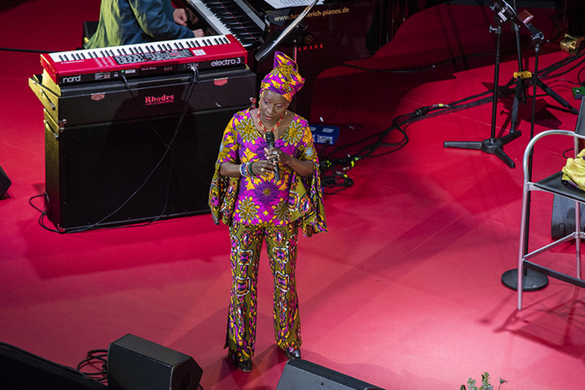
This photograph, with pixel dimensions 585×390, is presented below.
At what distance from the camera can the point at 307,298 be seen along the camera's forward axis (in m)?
10.7

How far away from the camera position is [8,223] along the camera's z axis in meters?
12.2

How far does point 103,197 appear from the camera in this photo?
11986 mm

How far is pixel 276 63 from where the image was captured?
8.25 m

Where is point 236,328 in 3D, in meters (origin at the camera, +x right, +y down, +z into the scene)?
(-0.29, 0.70, 9.27)

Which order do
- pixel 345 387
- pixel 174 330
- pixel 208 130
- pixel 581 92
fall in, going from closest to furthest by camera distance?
1. pixel 345 387
2. pixel 174 330
3. pixel 208 130
4. pixel 581 92

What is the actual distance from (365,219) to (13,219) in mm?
2441

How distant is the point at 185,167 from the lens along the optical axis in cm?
1224

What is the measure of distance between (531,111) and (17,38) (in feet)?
19.5

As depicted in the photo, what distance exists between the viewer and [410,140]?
14641 millimetres

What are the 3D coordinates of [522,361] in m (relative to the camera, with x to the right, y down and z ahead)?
(1.23, 0.89, 9.53)

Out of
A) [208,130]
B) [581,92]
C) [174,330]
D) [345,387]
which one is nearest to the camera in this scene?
[345,387]

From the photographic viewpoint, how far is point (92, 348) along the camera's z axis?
9.72m

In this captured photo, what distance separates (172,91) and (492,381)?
349 cm

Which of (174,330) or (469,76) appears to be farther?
(469,76)

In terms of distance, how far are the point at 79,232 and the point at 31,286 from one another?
125 centimetres

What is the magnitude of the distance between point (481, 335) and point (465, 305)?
57cm

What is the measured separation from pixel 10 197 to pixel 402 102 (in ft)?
14.6

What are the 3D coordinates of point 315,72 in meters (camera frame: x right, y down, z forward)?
(0.17, -0.91, 13.19)

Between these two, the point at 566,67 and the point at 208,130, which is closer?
the point at 208,130

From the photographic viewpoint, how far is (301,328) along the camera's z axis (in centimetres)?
1015

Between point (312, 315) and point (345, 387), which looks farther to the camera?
point (312, 315)

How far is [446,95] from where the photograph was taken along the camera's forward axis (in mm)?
16227
